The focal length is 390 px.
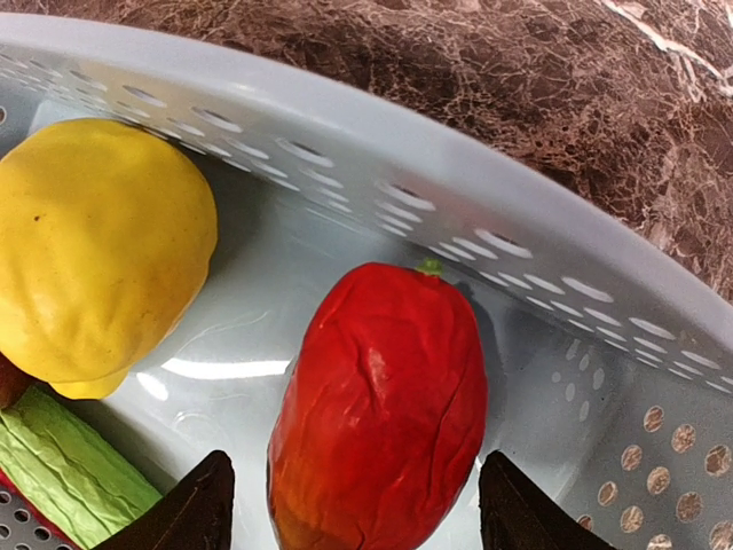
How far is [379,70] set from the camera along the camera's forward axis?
11.8 cm

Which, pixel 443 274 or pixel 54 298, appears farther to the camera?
pixel 443 274

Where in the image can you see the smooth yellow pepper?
[97, 245]

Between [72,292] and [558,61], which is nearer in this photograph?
[72,292]

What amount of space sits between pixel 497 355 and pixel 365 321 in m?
0.060

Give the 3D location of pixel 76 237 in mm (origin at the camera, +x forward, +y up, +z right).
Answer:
(63, 7, -55)

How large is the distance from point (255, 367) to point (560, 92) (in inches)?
5.54

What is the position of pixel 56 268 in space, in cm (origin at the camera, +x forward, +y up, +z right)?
(6.1, 0.1, -5.8)

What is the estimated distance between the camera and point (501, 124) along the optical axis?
0.116 meters

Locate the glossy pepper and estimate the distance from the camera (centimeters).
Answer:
[378,425], 7.7 centimeters

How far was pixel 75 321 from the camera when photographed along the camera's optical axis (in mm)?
64

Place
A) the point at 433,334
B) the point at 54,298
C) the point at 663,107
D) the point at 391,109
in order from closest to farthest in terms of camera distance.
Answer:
the point at 391,109
the point at 54,298
the point at 433,334
the point at 663,107

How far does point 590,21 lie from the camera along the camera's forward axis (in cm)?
11.0

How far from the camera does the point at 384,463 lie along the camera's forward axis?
0.076m

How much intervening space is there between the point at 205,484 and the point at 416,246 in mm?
87

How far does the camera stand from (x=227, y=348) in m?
0.125

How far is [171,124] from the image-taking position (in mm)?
71

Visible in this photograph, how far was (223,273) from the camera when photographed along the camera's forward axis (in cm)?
12.4

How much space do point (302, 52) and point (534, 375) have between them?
0.442 feet

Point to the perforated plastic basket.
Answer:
(378, 195)
